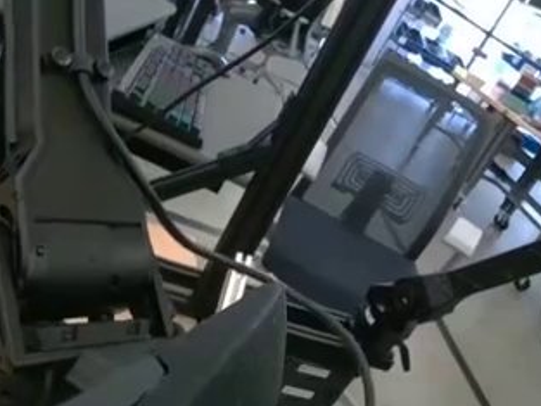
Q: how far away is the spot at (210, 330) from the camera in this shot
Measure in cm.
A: About 8.5cm
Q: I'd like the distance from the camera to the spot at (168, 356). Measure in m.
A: About 0.078m
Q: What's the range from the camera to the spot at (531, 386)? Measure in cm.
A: About 272.4cm
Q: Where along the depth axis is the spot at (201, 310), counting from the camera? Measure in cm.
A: About 68.5cm
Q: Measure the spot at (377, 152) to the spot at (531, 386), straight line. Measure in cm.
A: About 170.6cm
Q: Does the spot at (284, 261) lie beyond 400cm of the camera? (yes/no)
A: No
